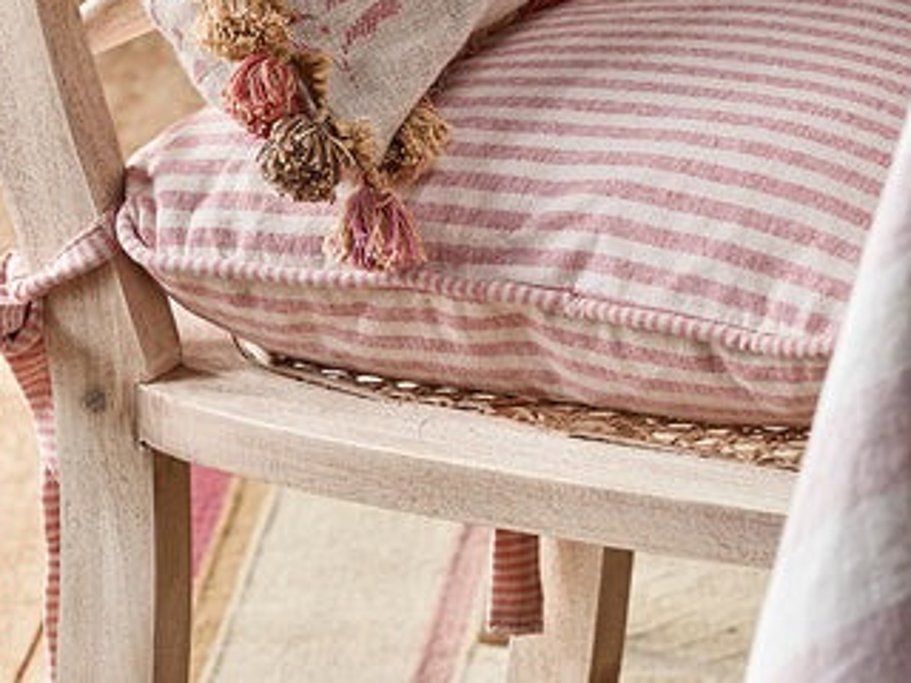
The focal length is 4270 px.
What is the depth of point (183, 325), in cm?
219.8
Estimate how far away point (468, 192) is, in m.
2.103
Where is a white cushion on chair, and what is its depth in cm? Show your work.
Position in the image: (599, 194)
Endpoints: (183, 303), (906, 98)
Apparent size = sqrt((906 - 183)**2 + (303 - 98)**2) = 752 px
Physical size ~ 37.0 cm
Distance from the camera = focal length * physical size / apparent size = 4270 * 37.0 / 752 = 210.1 cm
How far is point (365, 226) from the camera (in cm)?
208.6
